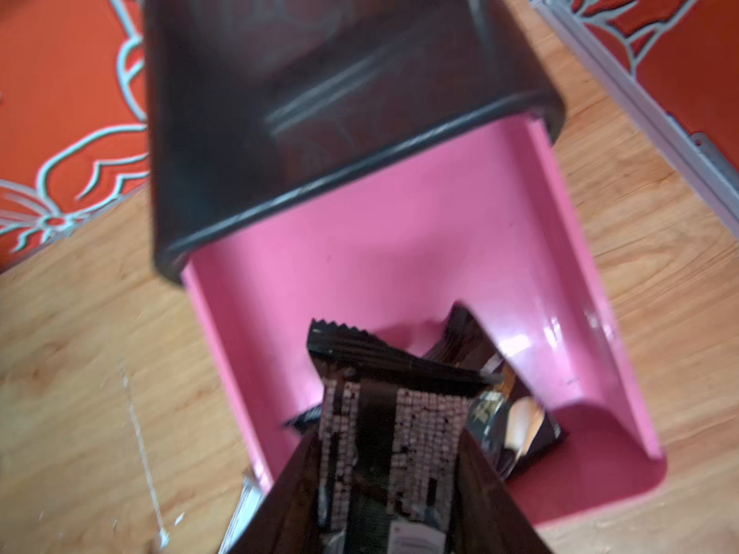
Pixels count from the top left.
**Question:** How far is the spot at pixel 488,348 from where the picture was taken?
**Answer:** Looks like 14.6 centimetres.

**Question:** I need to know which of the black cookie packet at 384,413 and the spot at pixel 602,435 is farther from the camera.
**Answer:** I'd go with the spot at pixel 602,435.

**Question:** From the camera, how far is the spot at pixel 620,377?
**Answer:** 12.6 centimetres.

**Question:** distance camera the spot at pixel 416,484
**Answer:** It's roughly 7.6 centimetres from the lens.

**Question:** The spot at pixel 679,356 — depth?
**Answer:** About 22.2 centimetres.

